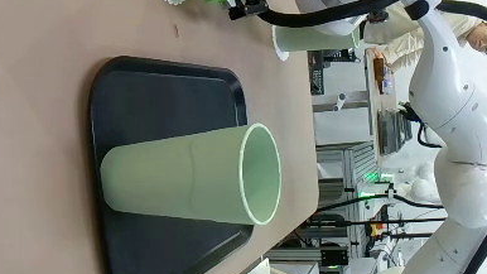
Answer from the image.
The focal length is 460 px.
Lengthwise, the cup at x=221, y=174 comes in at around 6.7 inches.
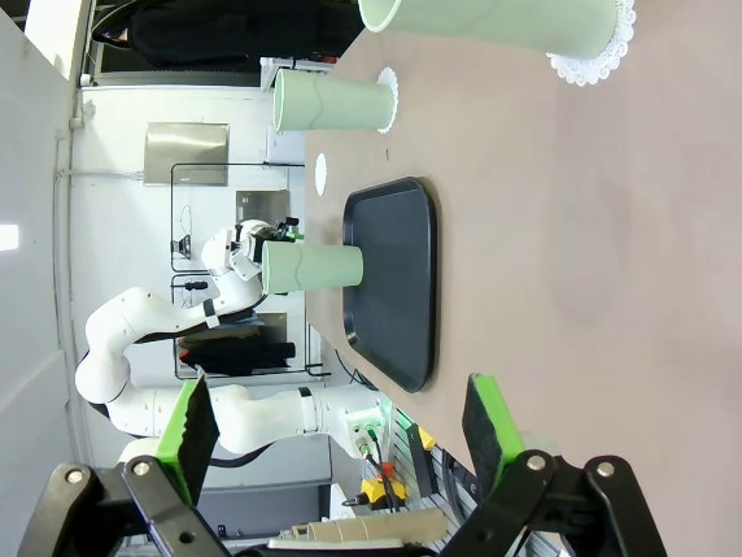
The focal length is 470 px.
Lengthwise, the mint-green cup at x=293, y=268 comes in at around 6.4 inches.
